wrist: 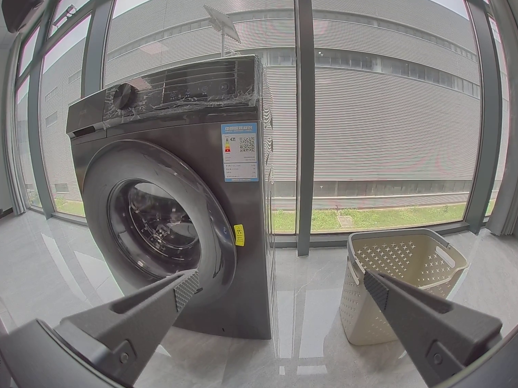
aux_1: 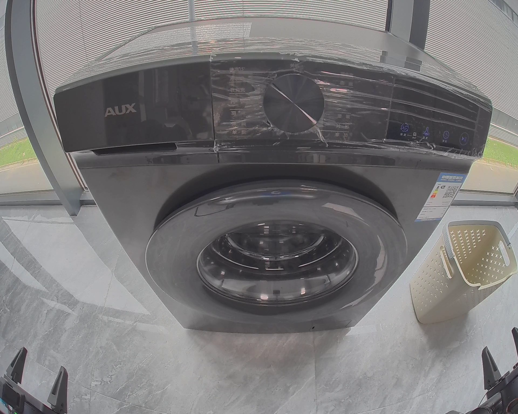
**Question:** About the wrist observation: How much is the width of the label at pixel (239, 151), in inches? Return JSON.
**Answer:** {"estimate_in": 2.6}

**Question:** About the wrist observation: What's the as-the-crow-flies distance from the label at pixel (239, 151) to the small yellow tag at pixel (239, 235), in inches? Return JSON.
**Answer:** {"estimate_in": 7.0}

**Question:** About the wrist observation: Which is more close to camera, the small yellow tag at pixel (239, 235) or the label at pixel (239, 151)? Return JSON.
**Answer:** {"estimate": "label"}

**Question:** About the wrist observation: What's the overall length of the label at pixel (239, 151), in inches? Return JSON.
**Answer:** {"estimate_in": 4.3}

